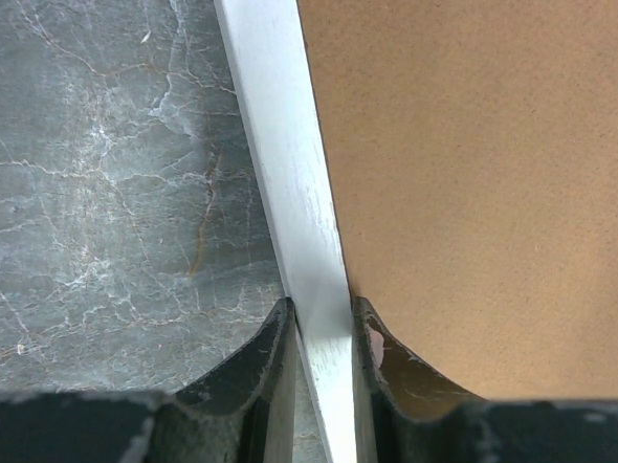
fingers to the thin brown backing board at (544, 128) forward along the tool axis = 1.8 inches.
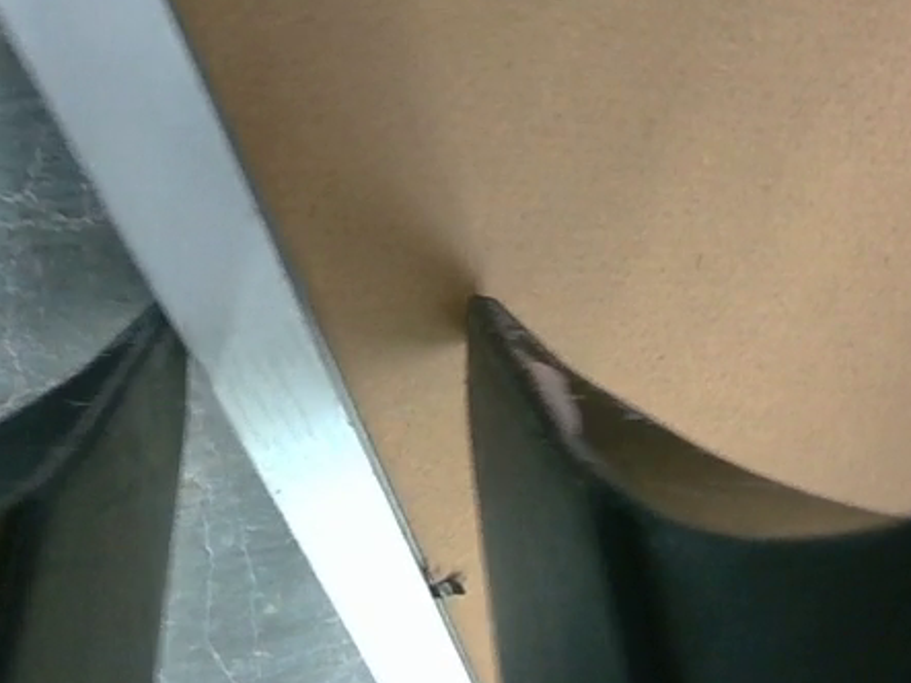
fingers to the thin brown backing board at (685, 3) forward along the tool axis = 1.2 inches.
